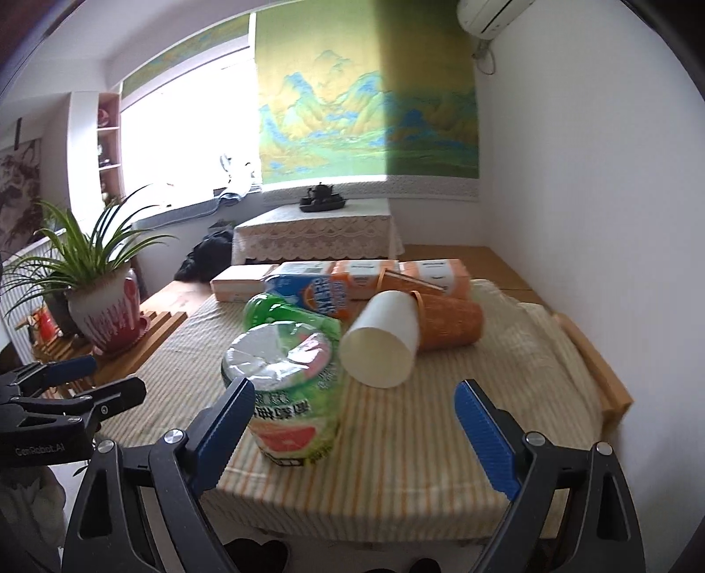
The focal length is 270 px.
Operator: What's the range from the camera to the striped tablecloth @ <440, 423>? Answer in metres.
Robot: 0.224 m
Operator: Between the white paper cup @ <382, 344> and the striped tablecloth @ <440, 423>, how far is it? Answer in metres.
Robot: 0.093 m
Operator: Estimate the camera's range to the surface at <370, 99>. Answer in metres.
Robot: 1.329 m
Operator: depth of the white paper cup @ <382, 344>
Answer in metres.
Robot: 0.248 m
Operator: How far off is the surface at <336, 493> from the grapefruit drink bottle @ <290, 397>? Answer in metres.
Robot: 0.094 m
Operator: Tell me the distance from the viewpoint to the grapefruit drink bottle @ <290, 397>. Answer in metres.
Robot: 0.154 m
